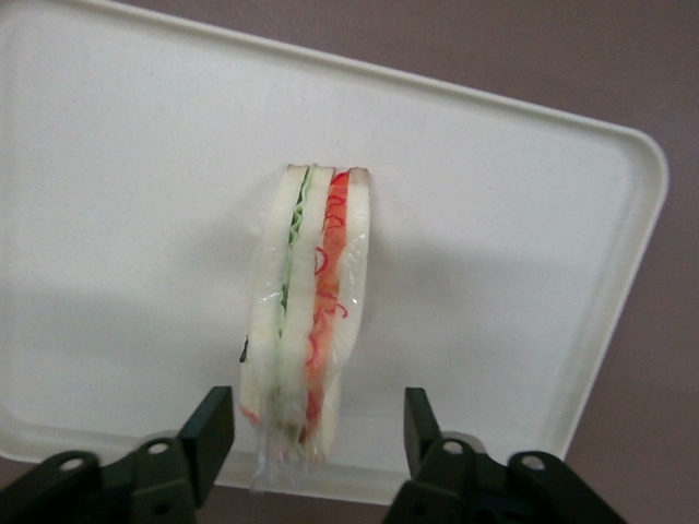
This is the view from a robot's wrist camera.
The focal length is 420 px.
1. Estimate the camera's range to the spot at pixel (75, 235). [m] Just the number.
0.236
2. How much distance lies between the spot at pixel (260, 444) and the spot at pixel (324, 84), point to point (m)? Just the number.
0.184
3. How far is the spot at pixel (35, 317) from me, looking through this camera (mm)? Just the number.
246
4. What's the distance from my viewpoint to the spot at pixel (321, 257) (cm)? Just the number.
18.6
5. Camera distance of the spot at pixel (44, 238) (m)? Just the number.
0.235
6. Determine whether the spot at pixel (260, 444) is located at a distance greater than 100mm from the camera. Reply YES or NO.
YES
